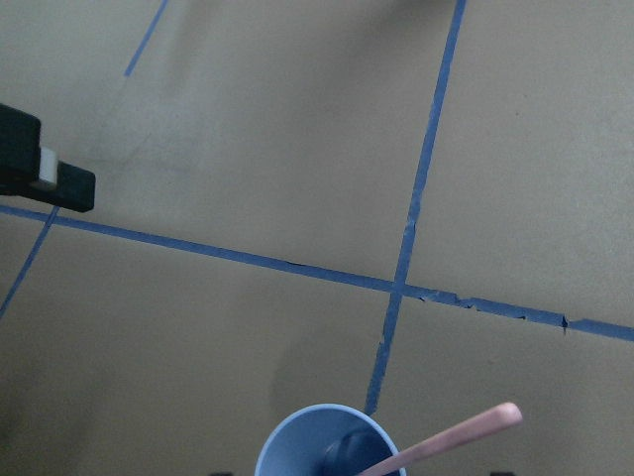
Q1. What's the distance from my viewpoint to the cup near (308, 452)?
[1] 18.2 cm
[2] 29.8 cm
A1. 2

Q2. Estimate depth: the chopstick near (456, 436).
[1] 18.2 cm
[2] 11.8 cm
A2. 1

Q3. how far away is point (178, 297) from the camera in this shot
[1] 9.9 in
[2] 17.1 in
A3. 2

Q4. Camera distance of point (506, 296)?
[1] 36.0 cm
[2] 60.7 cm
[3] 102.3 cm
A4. 1

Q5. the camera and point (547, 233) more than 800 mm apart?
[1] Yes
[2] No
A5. 2

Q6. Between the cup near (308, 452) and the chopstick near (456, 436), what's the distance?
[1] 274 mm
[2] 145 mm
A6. 2

